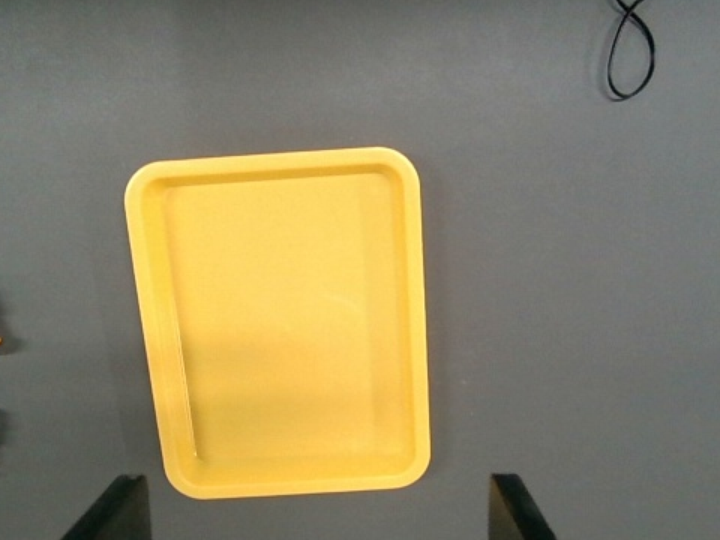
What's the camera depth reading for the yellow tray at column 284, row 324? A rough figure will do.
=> 570 millimetres.
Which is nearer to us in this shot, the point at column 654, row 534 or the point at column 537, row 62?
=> The point at column 537, row 62.
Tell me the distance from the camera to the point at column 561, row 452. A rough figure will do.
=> 602 millimetres.
